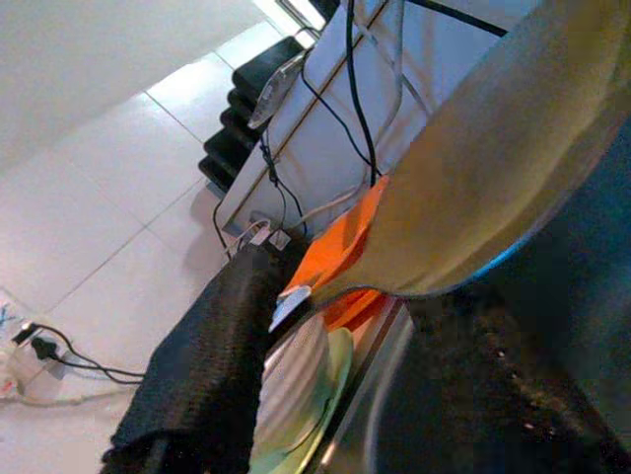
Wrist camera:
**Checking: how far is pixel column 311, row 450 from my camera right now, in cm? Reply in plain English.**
Measured from the camera, pixel column 311, row 450 is 26.6 cm away.

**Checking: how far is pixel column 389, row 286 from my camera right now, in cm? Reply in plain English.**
Measured from the camera, pixel column 389, row 286 is 9.3 cm away.

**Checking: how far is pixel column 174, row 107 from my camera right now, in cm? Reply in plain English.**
Measured from the camera, pixel column 174, row 107 is 103.6 cm away.

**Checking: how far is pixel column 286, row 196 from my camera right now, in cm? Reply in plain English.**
Measured from the camera, pixel column 286, row 196 is 77.7 cm away.

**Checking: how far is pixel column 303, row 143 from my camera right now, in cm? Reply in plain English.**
Measured from the camera, pixel column 303, row 143 is 64.4 cm away.

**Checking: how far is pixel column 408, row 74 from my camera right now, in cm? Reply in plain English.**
Measured from the camera, pixel column 408, row 74 is 48.0 cm away.

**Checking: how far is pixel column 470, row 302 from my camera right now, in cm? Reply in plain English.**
In this image, the depth of pixel column 470, row 302 is roughly 7.5 cm.

